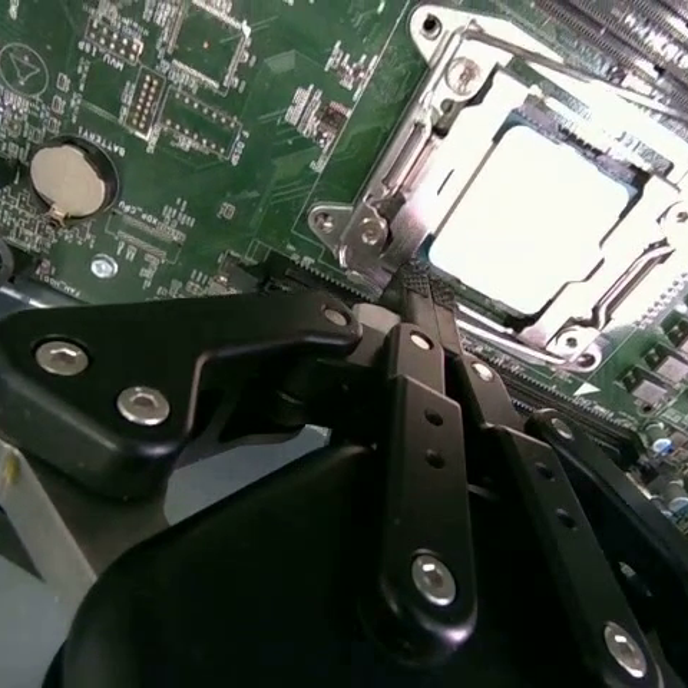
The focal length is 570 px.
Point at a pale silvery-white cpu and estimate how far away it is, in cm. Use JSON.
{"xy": [531, 215], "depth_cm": 15.0}
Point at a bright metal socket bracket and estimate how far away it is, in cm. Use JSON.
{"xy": [389, 188], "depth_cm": 14.9}
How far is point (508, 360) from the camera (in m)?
0.185
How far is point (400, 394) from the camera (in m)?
0.094
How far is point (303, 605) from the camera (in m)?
0.062
